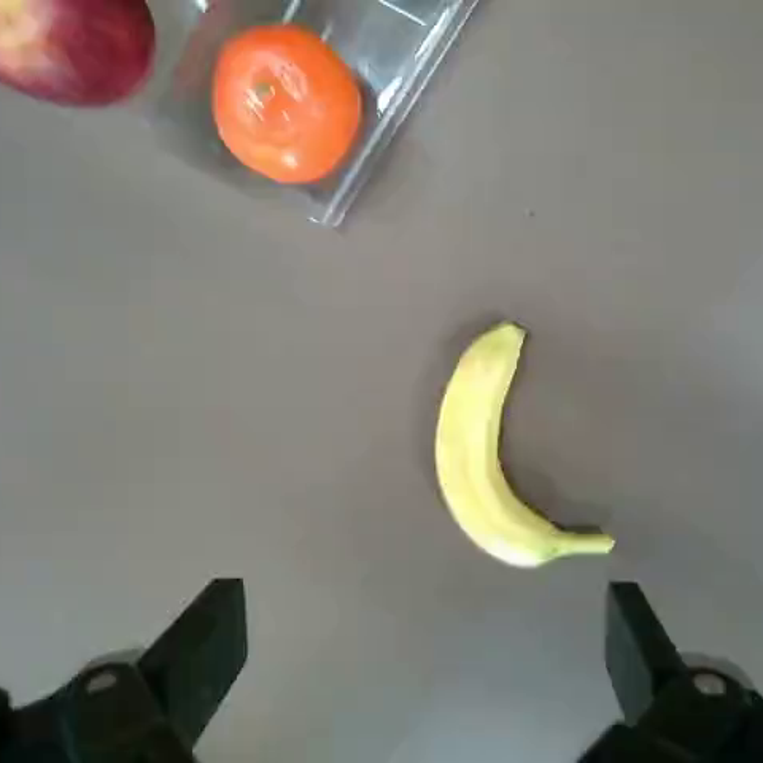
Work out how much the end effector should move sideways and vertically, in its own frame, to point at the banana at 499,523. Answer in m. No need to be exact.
right by 0.03 / down by 0.07

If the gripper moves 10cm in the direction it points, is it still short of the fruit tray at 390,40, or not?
Yes.

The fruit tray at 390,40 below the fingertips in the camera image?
No.

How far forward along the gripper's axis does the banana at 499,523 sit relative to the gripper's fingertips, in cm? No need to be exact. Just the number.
25

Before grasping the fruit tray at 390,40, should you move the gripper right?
No.

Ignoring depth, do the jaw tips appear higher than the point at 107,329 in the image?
No.

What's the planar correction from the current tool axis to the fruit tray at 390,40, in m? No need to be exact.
left by 0.04 / up by 0.23

